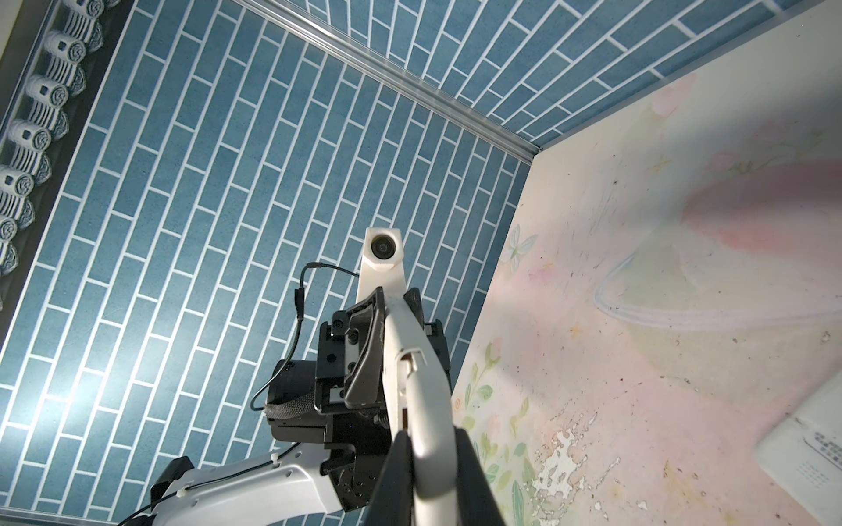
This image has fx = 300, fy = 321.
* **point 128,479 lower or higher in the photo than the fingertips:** lower
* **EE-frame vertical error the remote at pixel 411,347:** 1.1 centimetres up
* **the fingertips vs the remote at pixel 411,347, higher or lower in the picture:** lower
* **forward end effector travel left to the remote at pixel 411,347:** 3.1 centimetres
